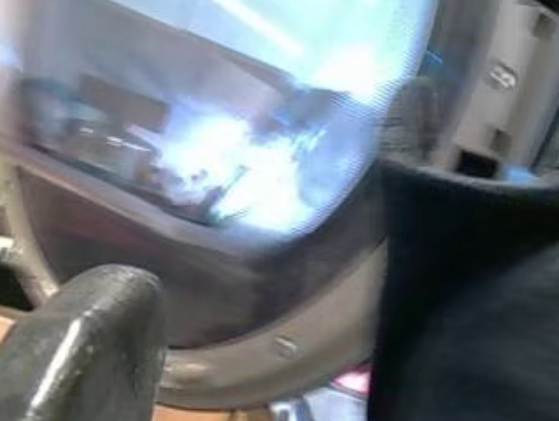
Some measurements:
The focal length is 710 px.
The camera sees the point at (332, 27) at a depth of 35.5 centimetres.
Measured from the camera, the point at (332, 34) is 35.5 centimetres away.
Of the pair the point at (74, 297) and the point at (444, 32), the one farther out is the point at (444, 32).
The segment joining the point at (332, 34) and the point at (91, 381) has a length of 30.6 centimetres.
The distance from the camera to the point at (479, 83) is 30.8 centimetres.
